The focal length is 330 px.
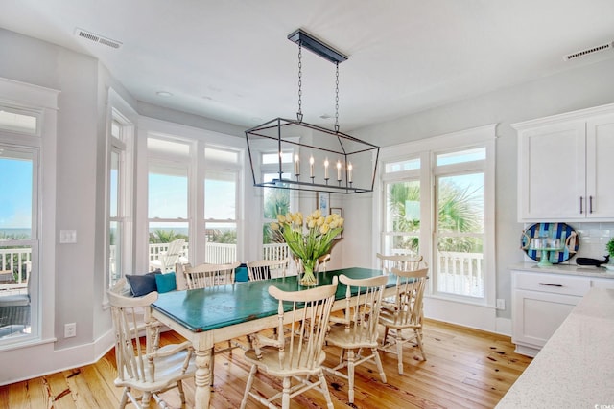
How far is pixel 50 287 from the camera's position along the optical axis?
291cm

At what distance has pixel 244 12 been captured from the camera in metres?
2.47

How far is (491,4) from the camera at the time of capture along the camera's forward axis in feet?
7.78

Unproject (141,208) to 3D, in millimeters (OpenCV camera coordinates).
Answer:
(-2114, 49, 4199)

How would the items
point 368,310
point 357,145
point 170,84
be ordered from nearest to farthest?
point 368,310
point 170,84
point 357,145

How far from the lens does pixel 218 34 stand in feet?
9.02

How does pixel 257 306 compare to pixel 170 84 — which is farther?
pixel 170 84

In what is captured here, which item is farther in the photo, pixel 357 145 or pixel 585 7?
pixel 357 145

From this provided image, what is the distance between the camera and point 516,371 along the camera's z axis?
2.91 m

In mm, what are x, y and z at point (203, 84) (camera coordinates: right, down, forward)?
(-1177, -1369, 3752)

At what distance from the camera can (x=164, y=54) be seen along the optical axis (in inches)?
120

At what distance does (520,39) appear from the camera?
2836 millimetres

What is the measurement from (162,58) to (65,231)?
6.04ft

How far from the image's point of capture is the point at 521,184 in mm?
3479

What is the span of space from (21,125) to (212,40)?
1.82 meters

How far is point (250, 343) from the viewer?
2639mm

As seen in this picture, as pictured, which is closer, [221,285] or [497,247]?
[221,285]

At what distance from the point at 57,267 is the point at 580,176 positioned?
16.1ft

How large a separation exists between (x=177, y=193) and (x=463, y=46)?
12.6 feet

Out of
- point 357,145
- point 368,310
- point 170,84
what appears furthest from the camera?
point 357,145

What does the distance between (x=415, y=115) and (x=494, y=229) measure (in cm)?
192

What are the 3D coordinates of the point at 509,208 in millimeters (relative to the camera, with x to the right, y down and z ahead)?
(2375, 45, 3848)

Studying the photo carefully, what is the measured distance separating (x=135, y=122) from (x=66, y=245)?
5.98 feet
